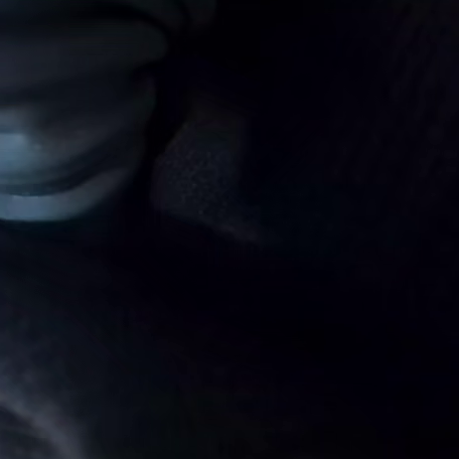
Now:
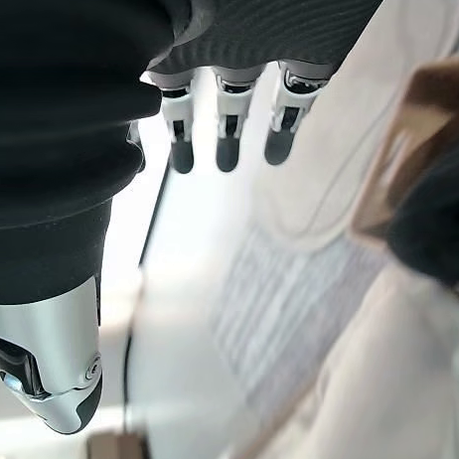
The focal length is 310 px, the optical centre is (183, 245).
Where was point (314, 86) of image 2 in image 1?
moved
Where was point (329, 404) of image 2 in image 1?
out of view
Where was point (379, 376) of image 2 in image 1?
out of view
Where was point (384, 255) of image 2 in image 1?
out of view
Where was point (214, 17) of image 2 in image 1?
moved
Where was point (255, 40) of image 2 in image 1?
moved
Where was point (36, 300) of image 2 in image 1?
moved
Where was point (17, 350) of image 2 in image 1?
on the gripper
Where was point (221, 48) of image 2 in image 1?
moved
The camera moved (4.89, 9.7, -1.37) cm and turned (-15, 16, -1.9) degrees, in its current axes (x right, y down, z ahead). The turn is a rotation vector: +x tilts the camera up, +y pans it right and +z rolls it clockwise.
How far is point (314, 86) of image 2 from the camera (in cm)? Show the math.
In image 1: it moved, so can't triangulate
Depth ≈ 12.4 cm
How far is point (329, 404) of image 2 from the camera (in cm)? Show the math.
In image 1: out of view, so can't triangulate
Depth ≈ 39.7 cm
